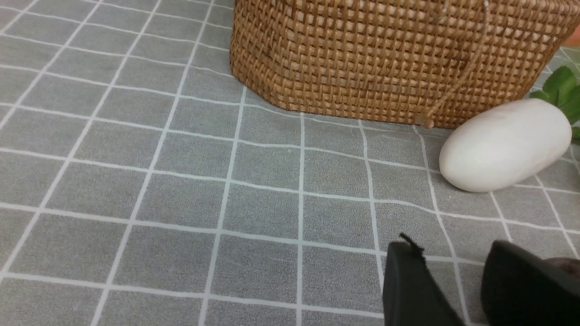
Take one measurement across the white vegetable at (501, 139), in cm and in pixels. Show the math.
Physical span ≈ 5.5 cm
Opposite edges: (489, 110), (519, 181)
Apparent span = √((519 − 489)² + (181 − 110)²) = 77 px
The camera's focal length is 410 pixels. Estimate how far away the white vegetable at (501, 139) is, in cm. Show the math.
Distance from the camera = focal length × physical span / apparent span = 410 × 5.5 / 77 = 29.3 cm
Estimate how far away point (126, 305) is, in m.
0.198
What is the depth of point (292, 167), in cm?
28.5
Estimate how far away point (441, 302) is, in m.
0.085
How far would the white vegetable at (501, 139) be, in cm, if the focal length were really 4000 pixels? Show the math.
Distance from the camera = focal length × physical span / apparent span = 4000 × 5.5 / 77 = 285.7 cm
